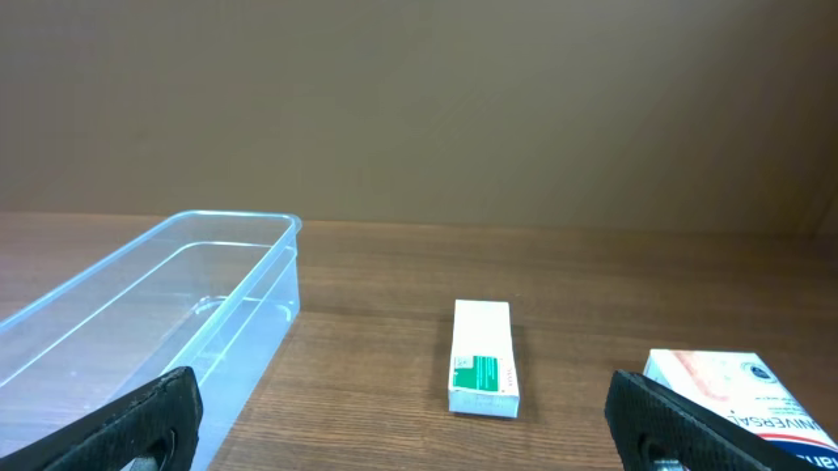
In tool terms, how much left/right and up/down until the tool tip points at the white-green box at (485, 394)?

Right by 50mm and down by 163mm.

